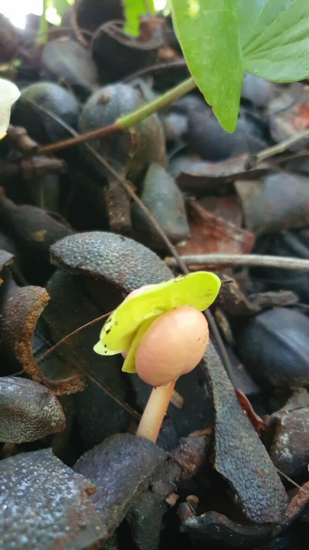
Distance from camera: which is greater, the yellow green leaf at (155, 306) or the thin twig at (124, 118)? Reply in plain English.
Answer:
Farther: the thin twig
Distance from camera: which is greater, the dark brown seed pod at (160, 209) or the sprout stem at (155, 411)? Reply in plain English.
Answer:
Farther: the dark brown seed pod
Distance from camera: which is greater, the dry stick at (159, 231) or pixel (291, 167)? Reply in plain English.
Answer:
Farther: pixel (291, 167)
